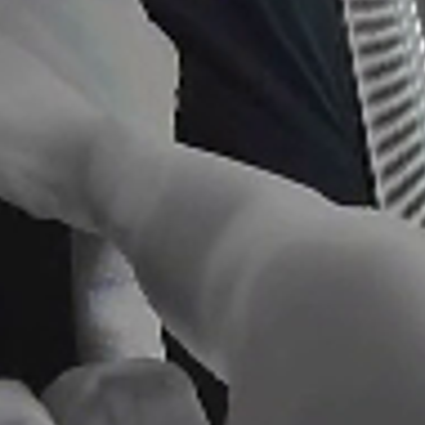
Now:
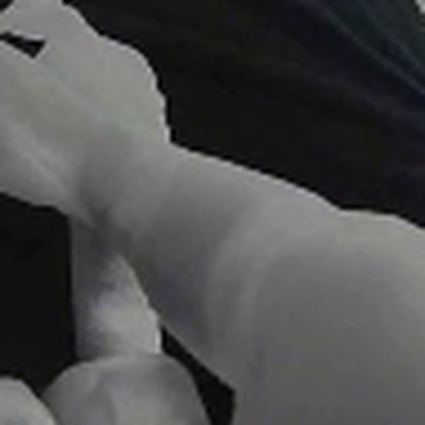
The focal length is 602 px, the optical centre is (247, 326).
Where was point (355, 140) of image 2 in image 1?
[237, 117]
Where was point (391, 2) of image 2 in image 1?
out of view
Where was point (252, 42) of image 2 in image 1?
out of view
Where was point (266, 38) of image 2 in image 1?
out of view
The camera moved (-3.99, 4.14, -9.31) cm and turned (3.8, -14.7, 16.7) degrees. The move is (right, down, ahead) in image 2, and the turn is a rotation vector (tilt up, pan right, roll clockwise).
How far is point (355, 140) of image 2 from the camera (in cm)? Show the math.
In image 1: (237, 117)
Lens distortion: too large to triangulate
Depth by eye ≈ 126.6 cm
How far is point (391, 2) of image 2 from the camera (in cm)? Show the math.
In image 1: out of view, so can't triangulate
Depth by eye ≈ 171.6 cm
